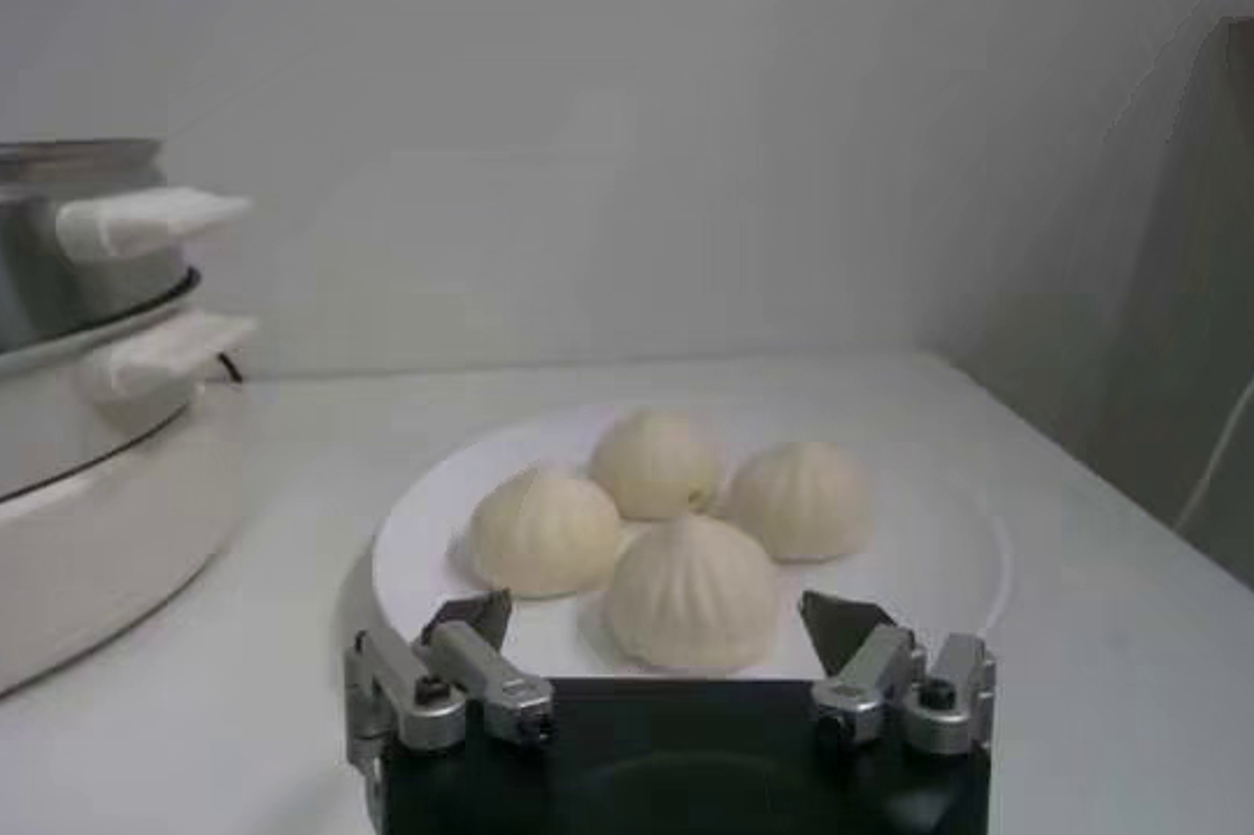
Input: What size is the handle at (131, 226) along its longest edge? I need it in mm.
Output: 85
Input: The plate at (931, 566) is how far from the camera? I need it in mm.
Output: 400
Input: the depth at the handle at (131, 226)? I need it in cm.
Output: 32.5
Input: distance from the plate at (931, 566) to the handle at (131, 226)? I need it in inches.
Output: 16.3
